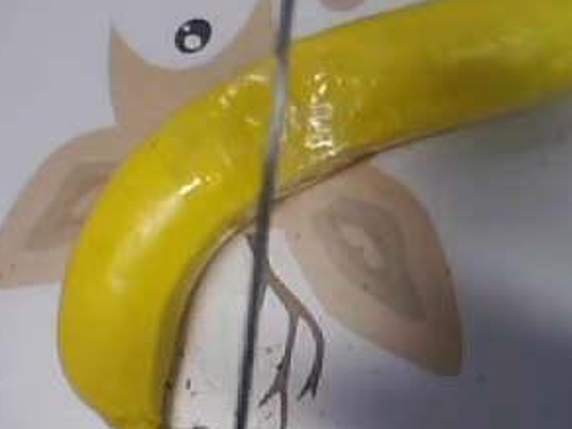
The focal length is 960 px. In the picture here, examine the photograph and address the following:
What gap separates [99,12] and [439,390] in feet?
0.47

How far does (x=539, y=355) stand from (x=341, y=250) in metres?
0.06

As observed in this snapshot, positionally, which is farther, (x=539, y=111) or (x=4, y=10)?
(x=4, y=10)

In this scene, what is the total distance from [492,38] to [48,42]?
0.424ft

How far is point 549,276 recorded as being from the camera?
26.0cm

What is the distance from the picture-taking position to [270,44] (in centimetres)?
27.4

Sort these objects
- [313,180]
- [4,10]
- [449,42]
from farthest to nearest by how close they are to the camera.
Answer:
[4,10] → [313,180] → [449,42]

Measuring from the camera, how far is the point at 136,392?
0.827 ft

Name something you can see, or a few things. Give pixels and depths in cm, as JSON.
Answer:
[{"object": "banana", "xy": [364, 101], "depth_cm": 23.9}]

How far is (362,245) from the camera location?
268 mm

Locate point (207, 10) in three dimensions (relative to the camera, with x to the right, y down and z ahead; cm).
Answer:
(-2.3, -5.8, 27.7)

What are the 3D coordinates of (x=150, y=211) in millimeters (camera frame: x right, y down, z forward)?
(-35, -1, 244)

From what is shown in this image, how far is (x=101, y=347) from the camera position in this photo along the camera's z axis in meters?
0.25

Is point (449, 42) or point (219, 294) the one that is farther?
point (219, 294)

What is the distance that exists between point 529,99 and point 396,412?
9.0 cm

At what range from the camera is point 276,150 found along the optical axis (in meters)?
0.24

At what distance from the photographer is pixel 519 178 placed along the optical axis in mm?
262

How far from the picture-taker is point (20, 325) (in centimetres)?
28.3
